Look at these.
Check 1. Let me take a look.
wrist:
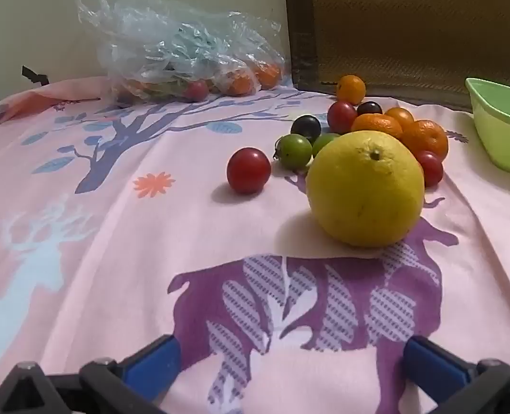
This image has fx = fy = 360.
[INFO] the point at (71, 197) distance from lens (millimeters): 252
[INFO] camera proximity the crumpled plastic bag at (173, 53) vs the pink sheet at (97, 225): pink sheet
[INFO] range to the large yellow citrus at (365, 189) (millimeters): 158
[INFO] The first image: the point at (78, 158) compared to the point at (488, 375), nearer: point at (488, 375)
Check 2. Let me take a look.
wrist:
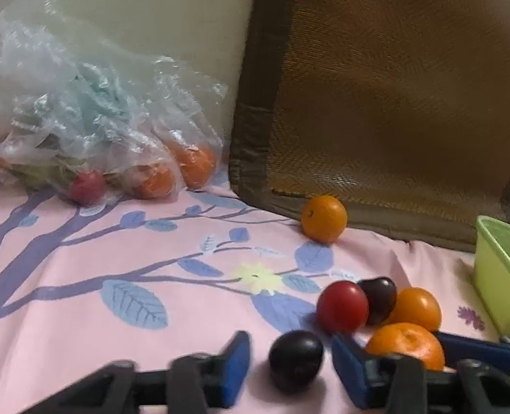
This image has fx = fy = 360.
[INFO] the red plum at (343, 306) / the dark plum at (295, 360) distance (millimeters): 48
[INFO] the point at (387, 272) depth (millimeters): 240
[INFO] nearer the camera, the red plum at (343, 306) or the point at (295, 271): red plum at (343, 306)
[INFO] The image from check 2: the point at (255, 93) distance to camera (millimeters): 320
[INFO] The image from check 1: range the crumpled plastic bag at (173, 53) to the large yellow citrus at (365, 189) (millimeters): 326
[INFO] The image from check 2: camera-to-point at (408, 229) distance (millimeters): 317
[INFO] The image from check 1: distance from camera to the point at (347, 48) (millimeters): 443
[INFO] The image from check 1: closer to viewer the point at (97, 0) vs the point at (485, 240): point at (485, 240)
